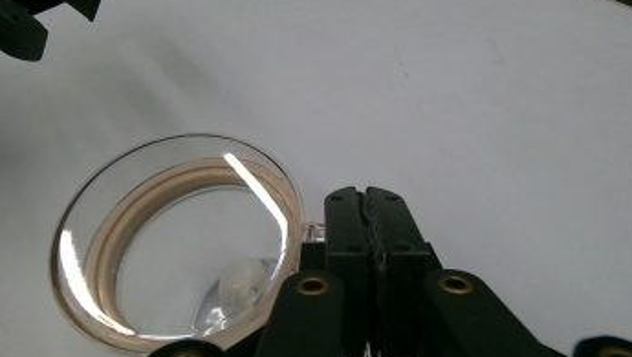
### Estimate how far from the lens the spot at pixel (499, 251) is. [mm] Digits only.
215

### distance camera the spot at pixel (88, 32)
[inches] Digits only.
15.2

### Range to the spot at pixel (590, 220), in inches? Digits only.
8.6

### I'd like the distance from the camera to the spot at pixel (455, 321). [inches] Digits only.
2.3

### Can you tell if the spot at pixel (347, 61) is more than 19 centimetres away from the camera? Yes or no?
yes

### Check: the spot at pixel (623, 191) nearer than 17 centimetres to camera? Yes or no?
no

